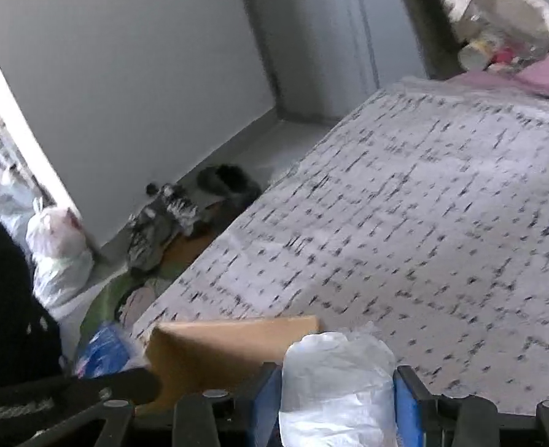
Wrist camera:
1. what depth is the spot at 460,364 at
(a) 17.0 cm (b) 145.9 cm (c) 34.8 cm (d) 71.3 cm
c
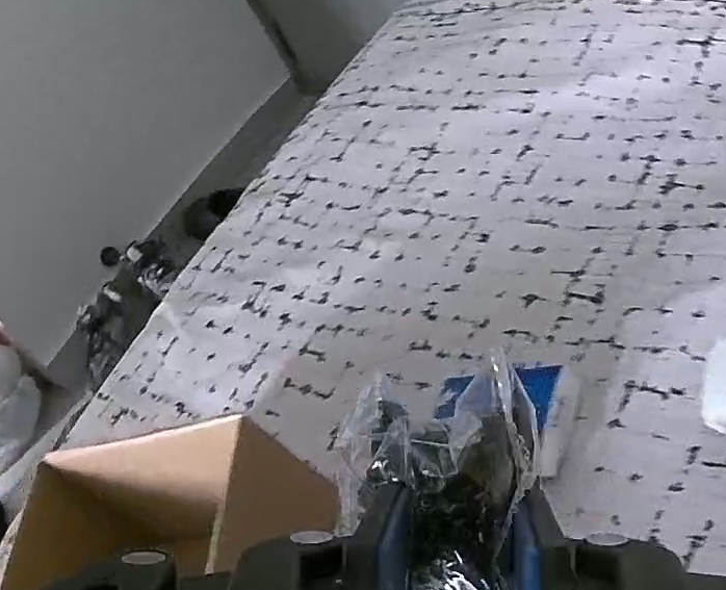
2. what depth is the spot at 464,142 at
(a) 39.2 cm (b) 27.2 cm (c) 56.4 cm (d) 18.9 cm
c
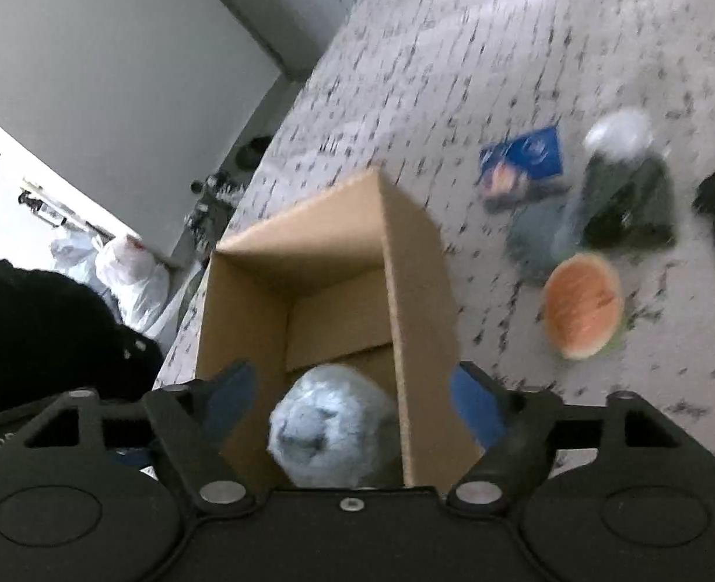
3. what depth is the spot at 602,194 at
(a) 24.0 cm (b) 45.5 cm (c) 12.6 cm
a
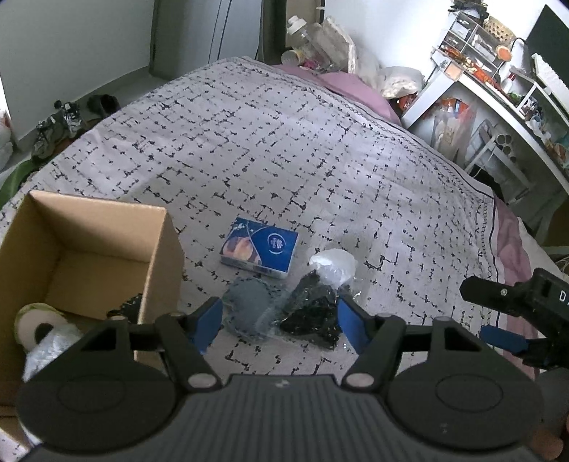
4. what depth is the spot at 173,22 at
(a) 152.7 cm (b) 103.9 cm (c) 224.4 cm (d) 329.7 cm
b
